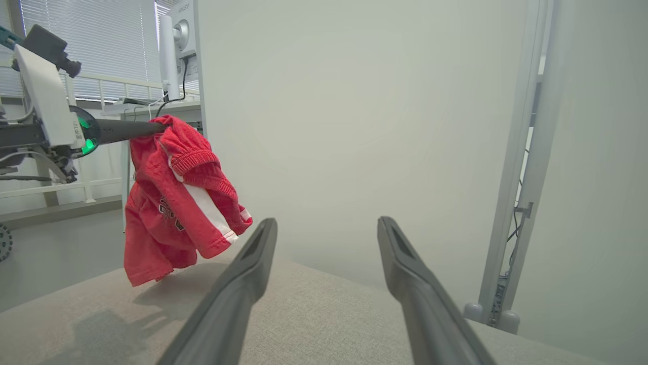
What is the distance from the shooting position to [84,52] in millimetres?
1639

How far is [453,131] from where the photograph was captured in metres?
0.57

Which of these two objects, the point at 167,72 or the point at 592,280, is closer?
the point at 592,280

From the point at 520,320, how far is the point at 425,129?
0.49 metres

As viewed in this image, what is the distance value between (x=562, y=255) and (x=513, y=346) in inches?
11.83

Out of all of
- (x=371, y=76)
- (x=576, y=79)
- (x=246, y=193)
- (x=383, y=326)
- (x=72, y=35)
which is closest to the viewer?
(x=383, y=326)

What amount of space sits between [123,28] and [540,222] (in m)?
2.64

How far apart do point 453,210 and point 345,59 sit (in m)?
0.48

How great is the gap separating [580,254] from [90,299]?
89.4 cm

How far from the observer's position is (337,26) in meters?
0.67

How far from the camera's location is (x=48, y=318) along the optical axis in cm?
33.0

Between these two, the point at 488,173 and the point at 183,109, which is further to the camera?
the point at 183,109

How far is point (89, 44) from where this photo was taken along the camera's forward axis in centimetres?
165.6

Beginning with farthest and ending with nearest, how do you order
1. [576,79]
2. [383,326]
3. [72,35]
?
[72,35], [576,79], [383,326]

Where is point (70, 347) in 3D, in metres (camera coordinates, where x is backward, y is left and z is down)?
(-0.283, 0.305, 0.201)

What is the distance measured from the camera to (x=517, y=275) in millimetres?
545

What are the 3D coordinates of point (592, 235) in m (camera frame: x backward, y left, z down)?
(-0.466, -0.531, 0.106)

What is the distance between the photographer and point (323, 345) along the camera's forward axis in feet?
0.99

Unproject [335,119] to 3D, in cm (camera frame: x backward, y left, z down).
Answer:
(-71.9, -3.7, -17.8)

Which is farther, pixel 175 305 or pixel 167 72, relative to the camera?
pixel 167 72

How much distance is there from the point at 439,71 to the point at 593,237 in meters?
0.46

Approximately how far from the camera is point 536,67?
0.48 m

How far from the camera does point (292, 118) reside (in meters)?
0.79
